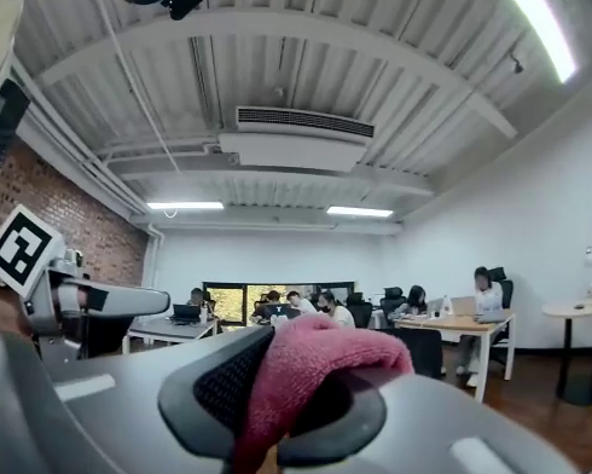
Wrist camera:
[INFO] distance camera to the spot at (160, 168): 1.91 meters
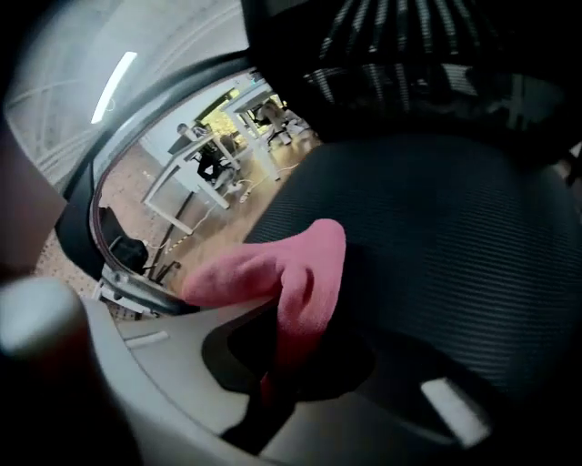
[INFO] distance camera to the spot at (371, 214): 0.11 meters
